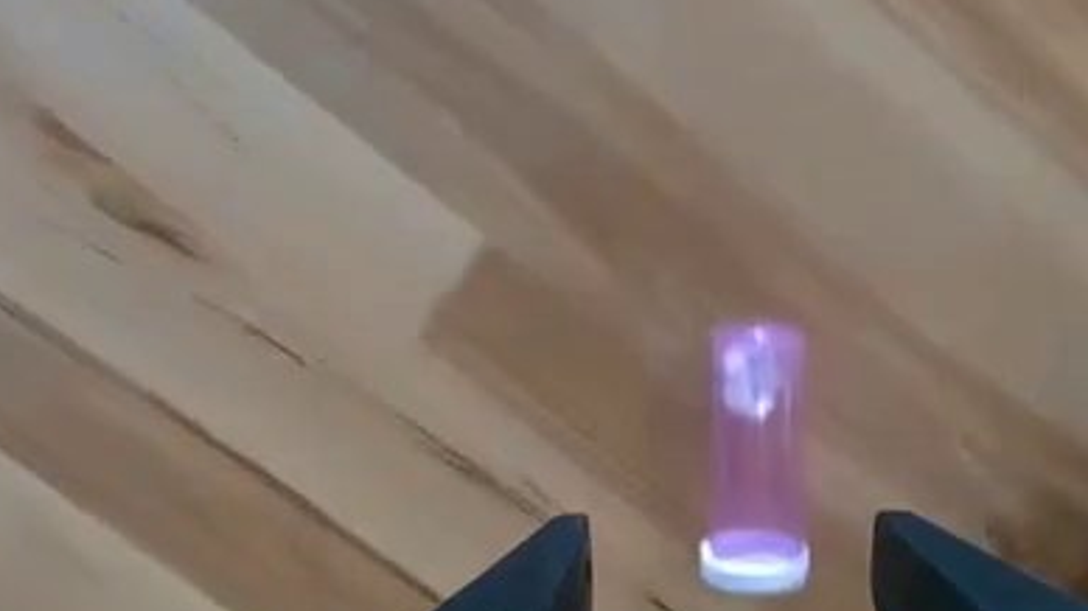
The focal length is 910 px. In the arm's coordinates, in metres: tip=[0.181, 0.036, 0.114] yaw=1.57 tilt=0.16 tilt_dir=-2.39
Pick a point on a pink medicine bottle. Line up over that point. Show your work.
Pink medicine bottle: at (755, 452)
Spot straight below the gripper: (757, 345)
Offset right in the image ≈ 0.000 m
Offset up in the image ≈ -0.028 m
Image right, in the arm's axes = (cos(yaw), sin(yaw)) = (cos(1.57), sin(1.57)) = (0.001, 1.000)
Image up, in the arm's axes = (-sin(yaw), cos(yaw)) = (-1.000, 0.001)
Move = offset right · image right + offset up · image up = 0.000 · (0.001, 1.000) + (-0.028) · (-1.000, 0.001) = (0.028, 0.000) m
Goal = tip + move = (0.181, 0.036) + (0.028, 0.000) = (0.209, 0.036) m
Distance to move = √(0.028² + 0.000²) = 0.028 m
Lined up already (within 0.02 m)? 0.028 ≥ 0.02, so no
